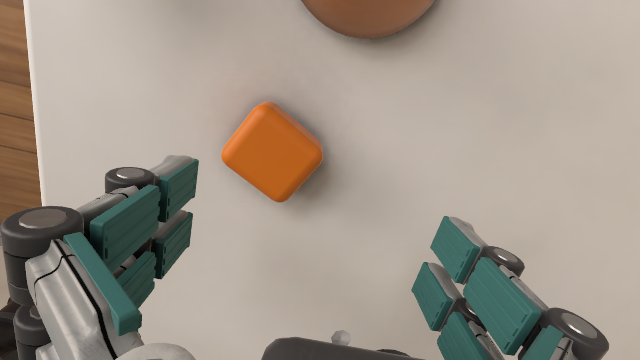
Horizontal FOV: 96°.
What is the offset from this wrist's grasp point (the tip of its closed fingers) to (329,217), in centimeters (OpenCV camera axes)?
(1.1, 0.7, 10.4)

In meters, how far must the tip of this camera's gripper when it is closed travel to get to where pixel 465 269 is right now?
0.070

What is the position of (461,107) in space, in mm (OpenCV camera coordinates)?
(107, -55, 220)

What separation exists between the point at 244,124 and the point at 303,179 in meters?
0.053

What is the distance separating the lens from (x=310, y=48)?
205 mm

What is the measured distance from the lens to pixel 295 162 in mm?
195

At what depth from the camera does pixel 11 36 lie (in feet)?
3.358

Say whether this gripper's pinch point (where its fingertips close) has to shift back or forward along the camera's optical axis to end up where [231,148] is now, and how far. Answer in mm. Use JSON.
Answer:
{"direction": "forward", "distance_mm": 44}

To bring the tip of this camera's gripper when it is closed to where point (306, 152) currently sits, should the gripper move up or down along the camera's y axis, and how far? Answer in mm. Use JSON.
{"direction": "up", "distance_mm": 44}

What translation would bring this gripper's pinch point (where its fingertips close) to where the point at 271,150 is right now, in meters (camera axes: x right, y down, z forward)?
(-0.029, -0.045, 0.044)

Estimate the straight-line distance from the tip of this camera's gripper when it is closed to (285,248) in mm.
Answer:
124

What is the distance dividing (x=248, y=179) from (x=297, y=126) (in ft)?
0.163

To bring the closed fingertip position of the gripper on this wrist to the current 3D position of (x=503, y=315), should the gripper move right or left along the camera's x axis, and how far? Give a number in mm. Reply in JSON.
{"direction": "right", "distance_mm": 63}

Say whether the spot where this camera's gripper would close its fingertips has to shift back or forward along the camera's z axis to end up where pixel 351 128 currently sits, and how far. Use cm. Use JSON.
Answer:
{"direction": "forward", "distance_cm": 7.7}

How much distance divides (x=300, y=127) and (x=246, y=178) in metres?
0.052

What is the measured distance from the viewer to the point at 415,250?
264 millimetres

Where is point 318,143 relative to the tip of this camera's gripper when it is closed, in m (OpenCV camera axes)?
(0.002, -0.051, 0.060)

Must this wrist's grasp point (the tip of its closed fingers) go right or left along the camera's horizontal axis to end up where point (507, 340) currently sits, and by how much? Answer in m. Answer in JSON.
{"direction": "right", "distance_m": 0.063}

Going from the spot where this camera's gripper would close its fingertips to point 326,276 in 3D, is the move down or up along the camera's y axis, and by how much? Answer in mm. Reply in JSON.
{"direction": "down", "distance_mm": 65}

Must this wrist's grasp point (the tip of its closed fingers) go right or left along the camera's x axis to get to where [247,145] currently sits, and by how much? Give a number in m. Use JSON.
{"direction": "left", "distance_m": 0.045}
